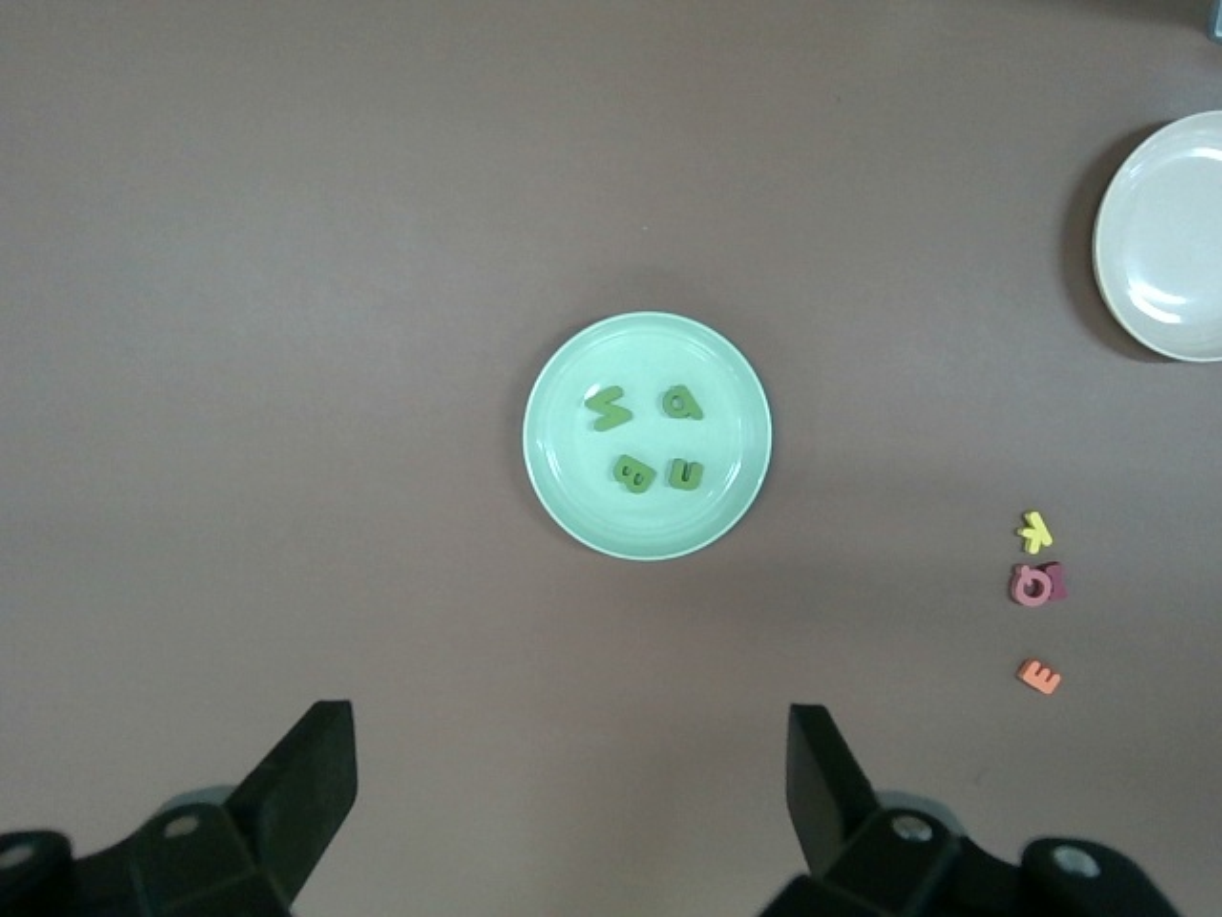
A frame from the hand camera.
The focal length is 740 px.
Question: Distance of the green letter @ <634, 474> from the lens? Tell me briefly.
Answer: It's roughly 61.1 centimetres from the lens.

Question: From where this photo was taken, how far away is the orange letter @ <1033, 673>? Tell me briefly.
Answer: Approximately 65.4 centimetres.

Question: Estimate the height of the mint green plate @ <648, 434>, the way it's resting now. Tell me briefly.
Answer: It's 2.1 centimetres tall.

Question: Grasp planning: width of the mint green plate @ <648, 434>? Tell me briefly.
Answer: 19.9 centimetres, roughly.

